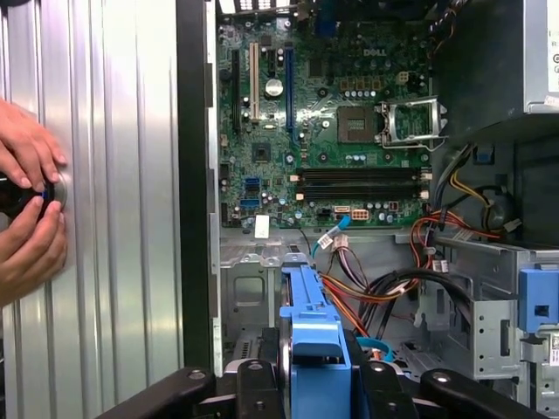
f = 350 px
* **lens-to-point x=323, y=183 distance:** 15.6 inches.
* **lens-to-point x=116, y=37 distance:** 16.2 inches.
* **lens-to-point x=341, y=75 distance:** 15.7 inches.
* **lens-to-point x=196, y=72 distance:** 9.5 inches.
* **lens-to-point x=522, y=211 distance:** 15.7 inches.
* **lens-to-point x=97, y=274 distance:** 16.6 inches.
